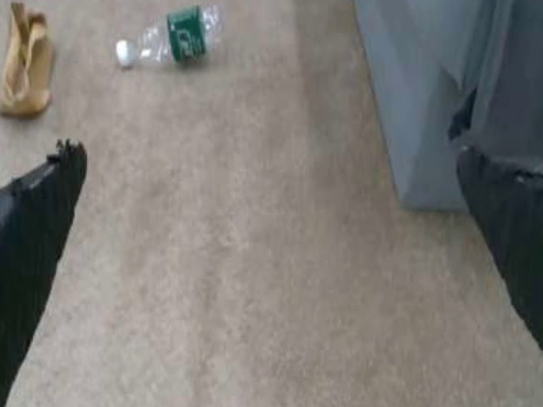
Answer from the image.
Quick one: depth of point 224,231?

58.1 cm.

Tell me the distance from the viewpoint to point 36,56.

70.8 cm.

Depth reading at point 341,296?

54.1 cm.

How far does point 276,214 lie from the point of view of this shot?

60.1 cm.

How far are point 36,56 and point 154,139 from each other?

23.9 cm.

Estimate the camera's range to point 32,87.

68.0 cm.

